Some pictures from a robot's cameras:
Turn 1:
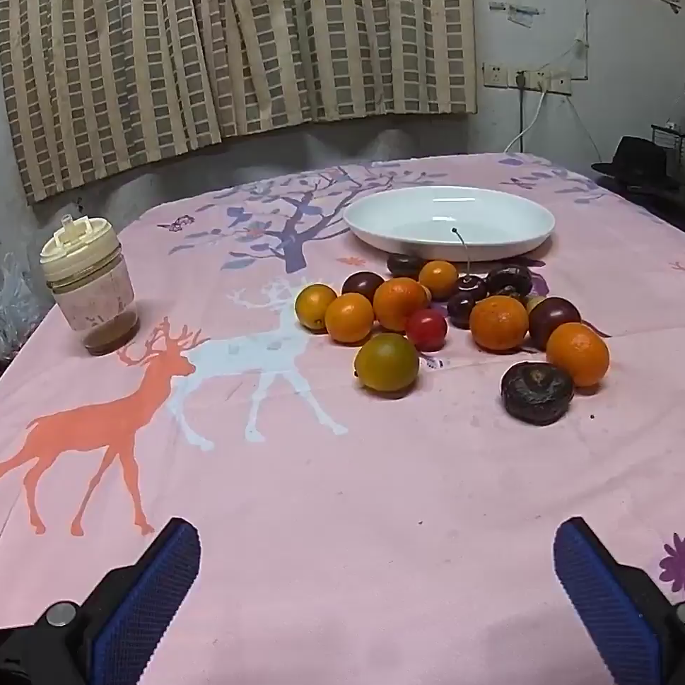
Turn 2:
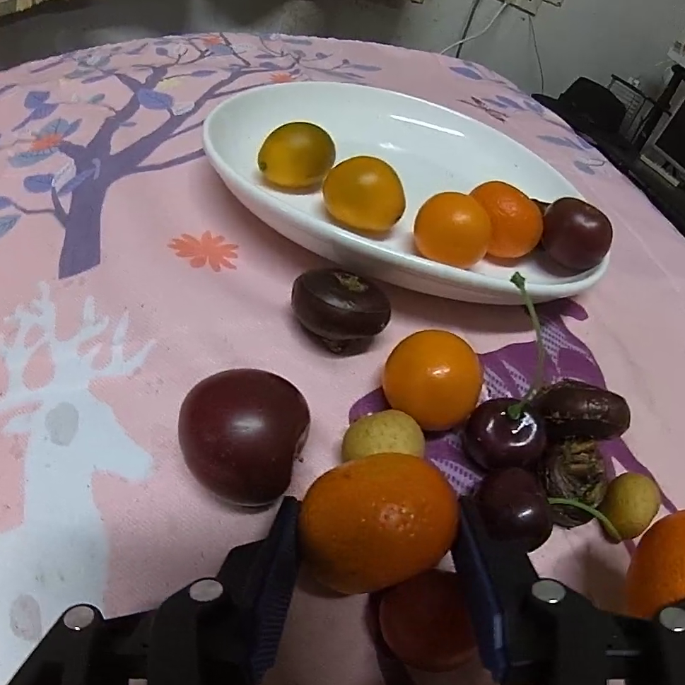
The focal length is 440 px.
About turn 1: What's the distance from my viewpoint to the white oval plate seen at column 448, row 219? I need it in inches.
About 21.3 inches.

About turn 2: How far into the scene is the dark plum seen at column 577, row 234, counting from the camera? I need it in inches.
About 8.0 inches.

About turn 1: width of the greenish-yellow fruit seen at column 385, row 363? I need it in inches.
About 1.7 inches.

